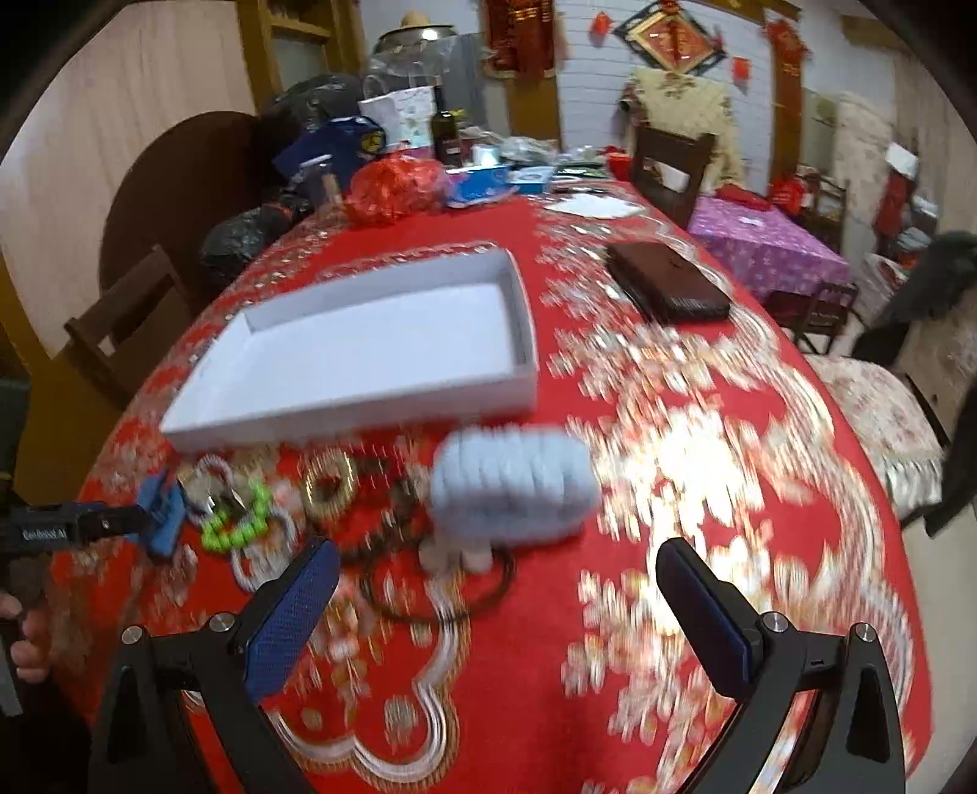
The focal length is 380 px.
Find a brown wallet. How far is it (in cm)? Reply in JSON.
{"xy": [668, 287], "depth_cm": 31.0}
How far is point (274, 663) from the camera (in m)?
0.063
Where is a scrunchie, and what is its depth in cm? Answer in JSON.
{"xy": [513, 483], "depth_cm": 16.2}
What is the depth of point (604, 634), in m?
0.150
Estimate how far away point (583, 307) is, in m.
0.330
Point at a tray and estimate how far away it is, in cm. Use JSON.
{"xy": [366, 342], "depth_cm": 33.0}
